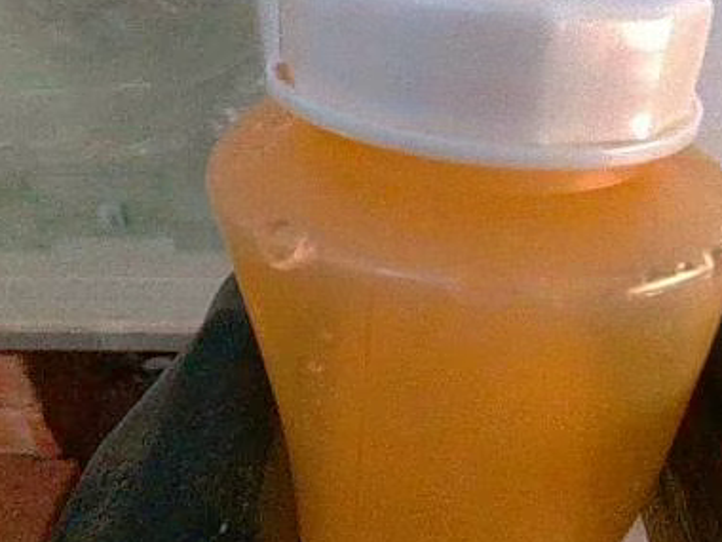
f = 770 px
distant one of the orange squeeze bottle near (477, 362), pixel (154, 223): pixel (154, 223)
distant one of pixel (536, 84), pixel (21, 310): pixel (21, 310)
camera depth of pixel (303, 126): 6.5 cm
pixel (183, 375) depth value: 6.7 cm
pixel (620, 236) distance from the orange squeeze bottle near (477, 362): 1.5 cm
